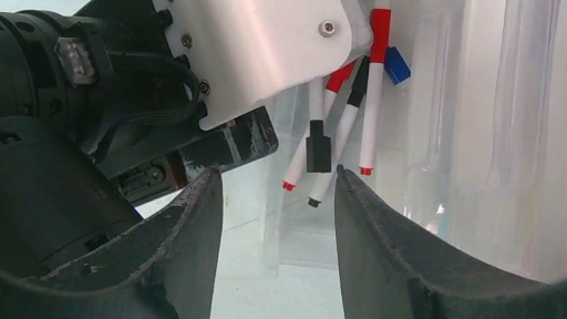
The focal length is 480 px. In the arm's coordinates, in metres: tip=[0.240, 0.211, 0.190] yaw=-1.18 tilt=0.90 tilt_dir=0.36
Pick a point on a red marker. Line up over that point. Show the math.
Red marker: pixel (381, 14)
Where the gripper would land: (269, 148)
Offset right in the image ≈ 0.069 m
Offset up in the image ≈ 0.084 m
Image right, in the arm's axes = (cos(yaw), sin(yaw)) = (cos(-1.18), sin(-1.18)) = (0.381, -0.925)
Image up, in the arm's axes = (-sin(yaw), cos(yaw)) = (0.925, 0.381)
Move = offset right × image right + offset up × image up = 0.069 × (0.381, -0.925) + 0.084 × (0.925, 0.381) = (0.104, -0.032) m
Goal = tip + move = (0.240, 0.211) + (0.104, -0.032) = (0.344, 0.179) m
Length of the move = √(0.104² + (-0.032)²) = 0.109 m
Already lined up (within 0.02 m)? 0.109 ≥ 0.02, so no
